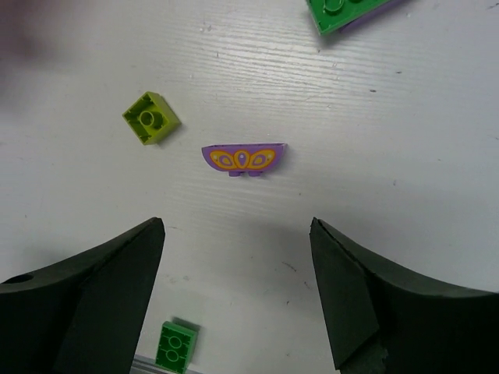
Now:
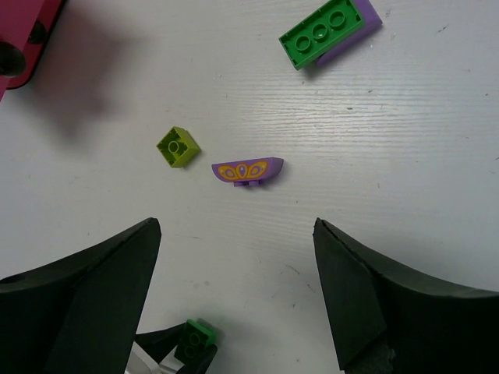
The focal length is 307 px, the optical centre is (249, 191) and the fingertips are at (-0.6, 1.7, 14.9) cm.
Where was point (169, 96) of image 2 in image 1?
[136, 46]
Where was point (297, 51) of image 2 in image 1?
[324, 11]
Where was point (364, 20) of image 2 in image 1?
out of view
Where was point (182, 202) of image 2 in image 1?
[155, 186]
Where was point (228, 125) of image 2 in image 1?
[218, 94]
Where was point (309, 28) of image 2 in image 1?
out of view
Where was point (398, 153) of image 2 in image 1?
[420, 149]
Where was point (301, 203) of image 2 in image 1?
[304, 196]
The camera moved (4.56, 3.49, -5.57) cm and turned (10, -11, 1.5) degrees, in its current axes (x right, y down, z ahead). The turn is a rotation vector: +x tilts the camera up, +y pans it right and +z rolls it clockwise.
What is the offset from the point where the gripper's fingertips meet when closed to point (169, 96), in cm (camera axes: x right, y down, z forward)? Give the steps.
Match in image 1: (136, 46)
Lens distortion: small
Corrected for the turn = (136, 46) rotated by (-10, 11, -1.5) degrees = (201, 114)
Parallax in x = 201 - 169 = 32 px
Pixels from centre = 201 - 249 = -48 px
Depth = (focal length * move right - pixels from centre * move ahead) / parallax = (307 * 4.56 - (-48) * (-5.57)) / 32 = (1399.92 - 267.36) / 32 = 1132.56 / 32 = 35.4 cm
Right of the camera ≈ -9.3 cm
Down from the camera ≈ -11.1 cm
From the fingertips = (right, down, depth) - fingertips = (-9.3, -11.1, 35.4) - (-0.6, 1.7, 14.9) = (-8.7, -12.8, 20.5) cm
Would closing now pinch that exact spot? no
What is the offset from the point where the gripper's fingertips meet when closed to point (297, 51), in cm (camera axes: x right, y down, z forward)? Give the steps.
Match in image 1: (324, 11)
Lens distortion: small
Corrected for the turn = (324, 11) rotated by (-10, 11, -1.5) degrees = (377, 66)
Parallax in x = 377 - 297 = 80 px
Pixels from centre = 377 - 249 = 128 px
Depth = (focal length * move right - pixels from centre * move ahead) / parallax = (307 * 4.56 - 128 * (-5.57)) / 80 = (1399.92 - (-712.96)) / 80 = 2112.88 / 80 = 26.4 cm
Right of the camera ≈ 4.1 cm
Down from the camera ≈ -12.2 cm
From the fingertips = (right, down, depth) - fingertips = (4.1, -12.2, 26.4) - (-0.6, 1.7, 14.9) = (4.7, -13.9, 11.5) cm
Would closing now pinch that exact spot? no
